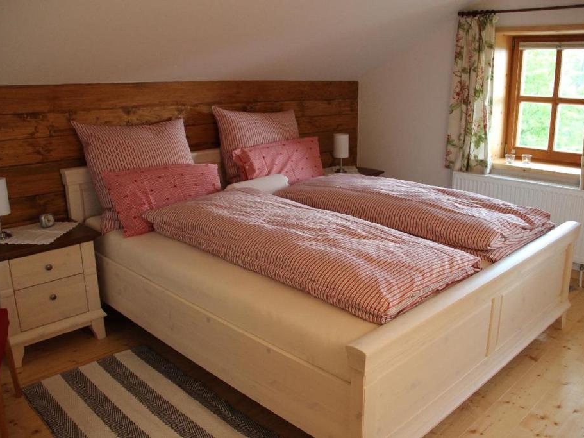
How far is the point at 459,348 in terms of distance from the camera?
1988mm

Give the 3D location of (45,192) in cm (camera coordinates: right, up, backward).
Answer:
(-127, 13, -286)

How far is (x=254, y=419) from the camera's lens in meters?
2.15

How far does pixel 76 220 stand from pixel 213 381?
1.19m

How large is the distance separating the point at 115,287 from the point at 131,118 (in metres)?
0.98

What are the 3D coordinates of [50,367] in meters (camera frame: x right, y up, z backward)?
(-1.10, -0.68, -2.55)

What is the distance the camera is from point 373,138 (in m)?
4.43

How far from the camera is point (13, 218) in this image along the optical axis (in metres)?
2.79

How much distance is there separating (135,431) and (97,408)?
248 millimetres

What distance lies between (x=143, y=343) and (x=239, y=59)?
1688 mm

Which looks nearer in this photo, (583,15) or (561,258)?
(561,258)

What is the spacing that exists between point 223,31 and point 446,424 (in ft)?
6.95

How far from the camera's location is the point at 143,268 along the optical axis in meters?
2.47

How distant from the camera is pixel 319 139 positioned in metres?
4.19

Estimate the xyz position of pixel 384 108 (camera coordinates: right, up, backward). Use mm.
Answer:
(724, 863, -4273)

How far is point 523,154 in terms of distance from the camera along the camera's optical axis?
3824 mm

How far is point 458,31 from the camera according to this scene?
12.1 feet

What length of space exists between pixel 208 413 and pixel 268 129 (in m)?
1.91

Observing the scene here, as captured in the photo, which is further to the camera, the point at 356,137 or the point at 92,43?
the point at 356,137

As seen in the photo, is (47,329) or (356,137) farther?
(356,137)

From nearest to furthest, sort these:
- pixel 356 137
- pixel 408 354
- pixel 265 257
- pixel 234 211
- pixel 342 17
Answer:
pixel 408 354, pixel 265 257, pixel 234 211, pixel 342 17, pixel 356 137

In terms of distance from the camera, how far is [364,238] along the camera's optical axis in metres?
2.20

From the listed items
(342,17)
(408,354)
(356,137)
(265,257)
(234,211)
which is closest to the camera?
(408,354)
